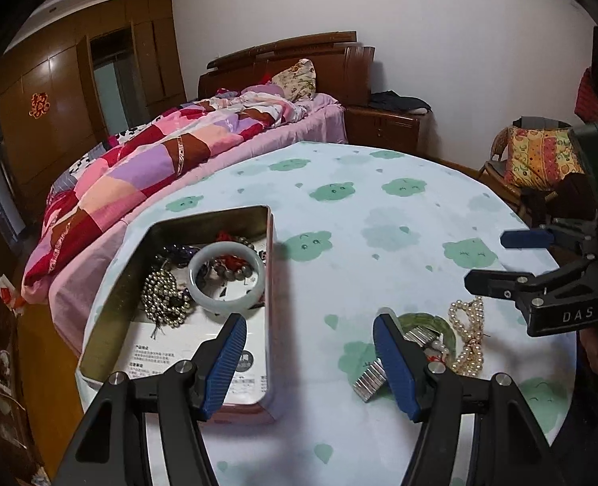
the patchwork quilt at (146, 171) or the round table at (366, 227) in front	The round table
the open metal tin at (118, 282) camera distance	18 cm
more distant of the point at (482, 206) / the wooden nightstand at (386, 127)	The wooden nightstand at (386, 127)
